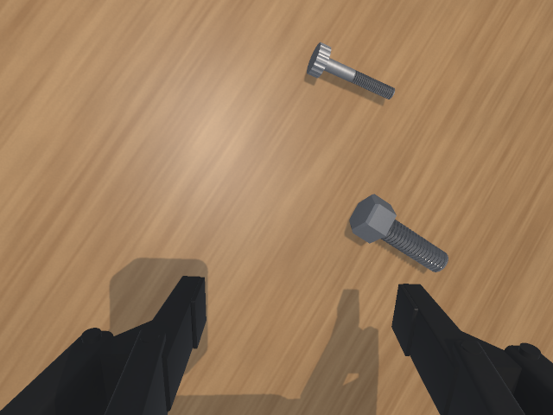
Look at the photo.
Quick one: depth of the bolt at column 344, row 72 (m)?
The depth of the bolt at column 344, row 72 is 0.158 metres.

Quick one: depth of the surface at column 121, row 277 (m)?
The depth of the surface at column 121, row 277 is 0.147 metres.

Quick one: depth of the surface at column 141, row 1 (m)?
The depth of the surface at column 141, row 1 is 0.145 metres.

Quick one: depth of the surface at column 78, row 150 (m)?
The depth of the surface at column 78, row 150 is 0.141 metres.

Quick one: depth of the surface at column 337, row 348 (m)?
The depth of the surface at column 337, row 348 is 0.172 metres.

Quick one: depth of the surface at column 47, row 156 (m)?
The depth of the surface at column 47, row 156 is 0.139 metres.

Depth reading at the surface at column 231, row 223 (m)?
As far as I can tell, the surface at column 231, row 223 is 0.157 metres from the camera.

Distance from the bolt at column 344, row 72 to the surface at column 231, row 223 (m)?
The segment joining the surface at column 231, row 223 and the bolt at column 344, row 72 has a length of 0.087 metres.

